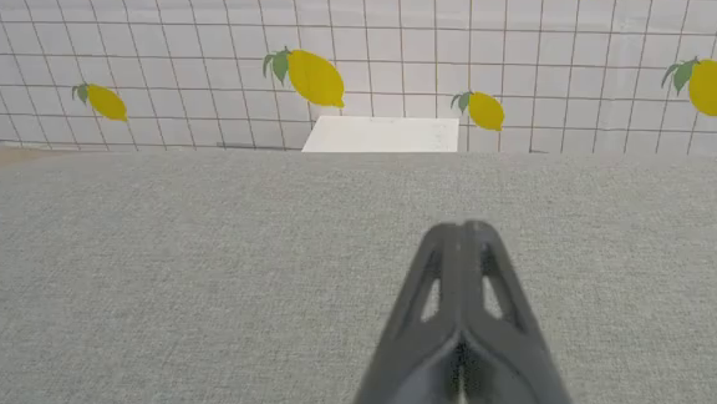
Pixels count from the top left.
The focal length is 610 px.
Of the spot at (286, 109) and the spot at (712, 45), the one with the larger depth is the spot at (286, 109).
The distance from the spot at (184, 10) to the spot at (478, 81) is 44 centimeters.
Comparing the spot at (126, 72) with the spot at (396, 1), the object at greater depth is the spot at (126, 72).
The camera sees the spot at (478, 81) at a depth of 91 centimeters.
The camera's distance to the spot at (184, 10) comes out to 92 centimeters.
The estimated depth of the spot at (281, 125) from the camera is 101 centimeters.
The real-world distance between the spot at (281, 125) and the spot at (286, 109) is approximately 3 centimeters.
